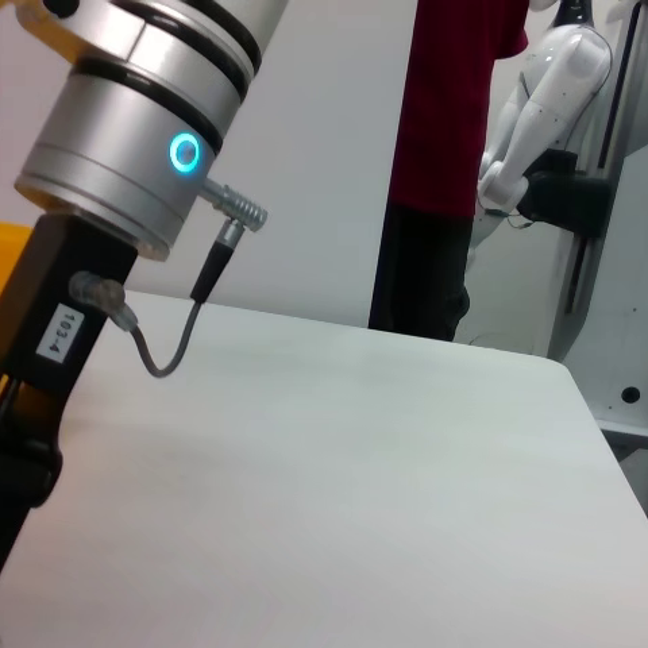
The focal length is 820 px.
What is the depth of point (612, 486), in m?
0.55
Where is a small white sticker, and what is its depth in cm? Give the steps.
Position in the image: (65, 334)
Endpoints: (48, 357), (72, 309)
Apparent span = sqrt((72 - 48)^2 + (357 - 309)^2) = 54 px
True span: about 1.7 cm
Depth = focal length * true span / apparent span = 820 * 1.7 / 54 = 25.8 cm
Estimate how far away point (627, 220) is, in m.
1.96
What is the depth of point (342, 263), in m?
0.84
